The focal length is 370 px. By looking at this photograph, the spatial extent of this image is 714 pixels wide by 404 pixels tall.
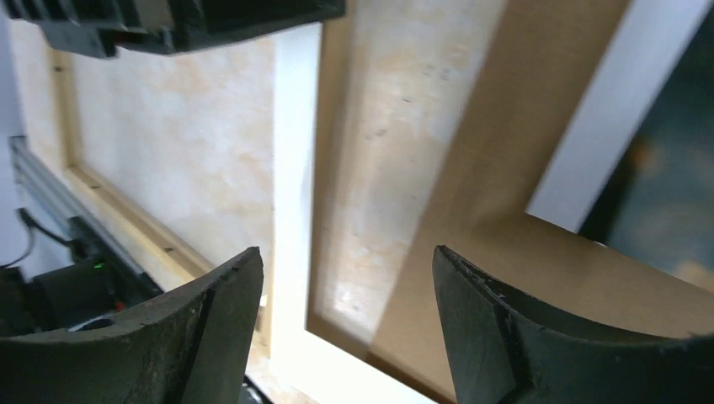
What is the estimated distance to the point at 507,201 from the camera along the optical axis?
0.460 feet

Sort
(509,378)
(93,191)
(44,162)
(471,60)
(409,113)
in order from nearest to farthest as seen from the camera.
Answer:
(509,378)
(471,60)
(409,113)
(93,191)
(44,162)

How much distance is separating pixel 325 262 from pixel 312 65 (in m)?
0.105

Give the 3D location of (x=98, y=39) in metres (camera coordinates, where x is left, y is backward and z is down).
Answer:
(0.061, -0.085, -0.039)

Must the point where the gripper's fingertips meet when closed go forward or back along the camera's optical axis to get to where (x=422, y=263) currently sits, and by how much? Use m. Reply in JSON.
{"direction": "forward", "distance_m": 0.021}

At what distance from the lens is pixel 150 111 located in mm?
283

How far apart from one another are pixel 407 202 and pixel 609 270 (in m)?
0.081

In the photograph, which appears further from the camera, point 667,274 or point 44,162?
point 44,162

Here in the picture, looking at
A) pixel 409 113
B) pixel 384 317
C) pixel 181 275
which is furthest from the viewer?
pixel 181 275

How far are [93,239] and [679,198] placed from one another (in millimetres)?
500

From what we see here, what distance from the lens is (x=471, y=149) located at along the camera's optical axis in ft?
0.472

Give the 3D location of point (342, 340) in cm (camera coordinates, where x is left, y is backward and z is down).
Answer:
(0.9, -21.5, 8.1)

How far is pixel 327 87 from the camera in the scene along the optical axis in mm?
174

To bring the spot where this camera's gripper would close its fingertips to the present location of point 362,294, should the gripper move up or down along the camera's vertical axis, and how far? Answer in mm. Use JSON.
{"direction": "down", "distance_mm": 28}

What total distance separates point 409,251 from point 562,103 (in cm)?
8.8

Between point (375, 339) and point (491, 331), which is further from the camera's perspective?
point (375, 339)

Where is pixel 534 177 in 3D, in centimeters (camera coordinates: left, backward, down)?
(-6.5, -13.3, -1.0)

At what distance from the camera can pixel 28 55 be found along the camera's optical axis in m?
0.410

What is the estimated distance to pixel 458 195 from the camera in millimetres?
152

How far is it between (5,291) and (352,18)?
1.248 feet

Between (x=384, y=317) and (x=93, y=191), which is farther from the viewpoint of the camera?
(x=93, y=191)

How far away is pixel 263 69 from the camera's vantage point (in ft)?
0.658

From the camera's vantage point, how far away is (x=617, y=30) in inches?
4.29

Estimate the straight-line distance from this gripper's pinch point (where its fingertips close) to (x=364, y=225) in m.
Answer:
0.039

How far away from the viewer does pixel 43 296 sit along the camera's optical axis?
344mm

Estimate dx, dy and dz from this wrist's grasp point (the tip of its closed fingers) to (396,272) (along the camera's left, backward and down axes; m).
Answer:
(-0.023, -0.031, 0.013)

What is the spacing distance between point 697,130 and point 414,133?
0.091 meters
